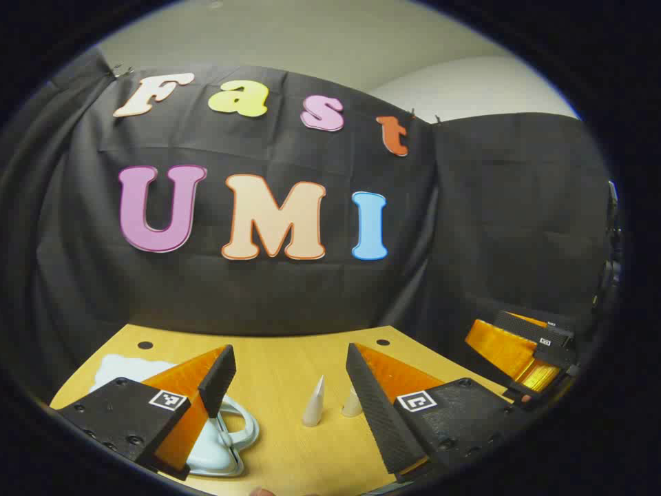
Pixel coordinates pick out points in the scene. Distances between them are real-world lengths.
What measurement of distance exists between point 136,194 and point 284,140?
508 millimetres

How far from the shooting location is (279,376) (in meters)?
0.50

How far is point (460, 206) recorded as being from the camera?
0.80 meters

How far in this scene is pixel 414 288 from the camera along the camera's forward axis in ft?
2.87

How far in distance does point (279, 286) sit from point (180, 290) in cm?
32.3

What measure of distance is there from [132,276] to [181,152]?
484 millimetres

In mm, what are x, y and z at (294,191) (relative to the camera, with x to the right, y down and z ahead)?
(-110, -201, 666)

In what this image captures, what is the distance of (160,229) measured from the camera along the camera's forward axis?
49.9 cm

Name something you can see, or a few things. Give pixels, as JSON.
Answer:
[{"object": "pale suitcase", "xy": [229, 448]}, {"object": "tube", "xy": [314, 403]}]

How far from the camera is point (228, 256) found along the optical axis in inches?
23.59

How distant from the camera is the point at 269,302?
67.0cm

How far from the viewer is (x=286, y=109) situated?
62.3 centimetres

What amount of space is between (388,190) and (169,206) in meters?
0.75

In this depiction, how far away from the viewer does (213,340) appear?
611 mm

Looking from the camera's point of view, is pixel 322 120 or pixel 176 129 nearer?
pixel 176 129

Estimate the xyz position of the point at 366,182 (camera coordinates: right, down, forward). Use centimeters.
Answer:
(13.6, -26.4, 75.8)

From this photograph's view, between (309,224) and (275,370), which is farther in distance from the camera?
(309,224)
